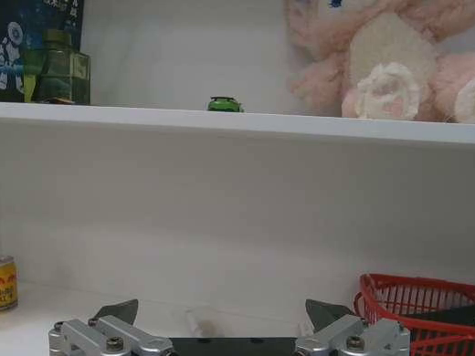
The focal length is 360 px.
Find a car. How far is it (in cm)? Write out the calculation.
Pixel: (224, 104)
Edges: (208, 104), (240, 104)
Size in pixels = 240 − 208 = 32 px
True size ≈ 3.9 cm
Depth = focal length × true size ÷ size in pixels = 360 × 3.9 ÷ 32 = 43.9 cm
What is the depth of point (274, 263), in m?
0.645
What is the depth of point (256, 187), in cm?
62.6
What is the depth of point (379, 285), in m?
0.600
